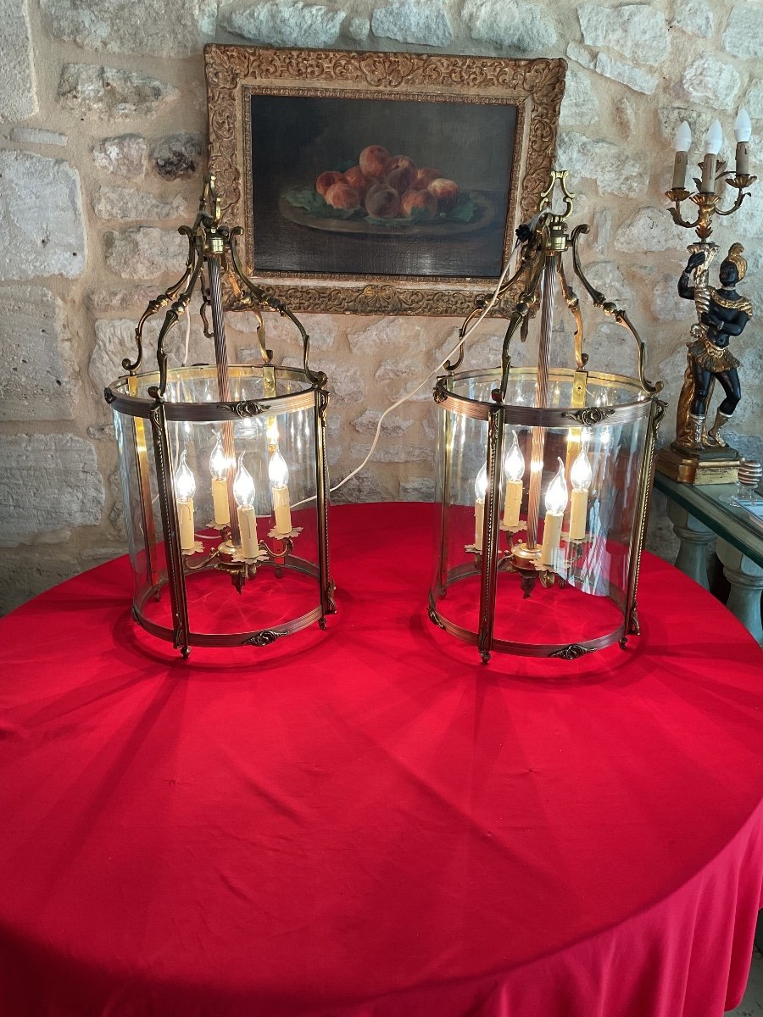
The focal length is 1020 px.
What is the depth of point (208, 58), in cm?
189.8
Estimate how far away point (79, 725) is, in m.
1.381
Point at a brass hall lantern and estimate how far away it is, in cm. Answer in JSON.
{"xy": [543, 476], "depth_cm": 162.9}
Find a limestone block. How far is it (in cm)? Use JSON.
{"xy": [112, 91], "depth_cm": 196.5}
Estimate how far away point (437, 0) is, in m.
1.941
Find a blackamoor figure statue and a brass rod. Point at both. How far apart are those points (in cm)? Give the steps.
Blackamoor figure statue: at (711, 346), depth ~ 207.1 cm
Brass rod: at (541, 397), depth ~ 160.9 cm
Difference across the image ~ 44.5 cm
Depth difference = 207.1 - 160.9 = 46.2 cm
Distance = sqrt(difference across the image**2 + depth difference**2) = sqrt(44.5**2 + 46.2**2) = 64.1 cm
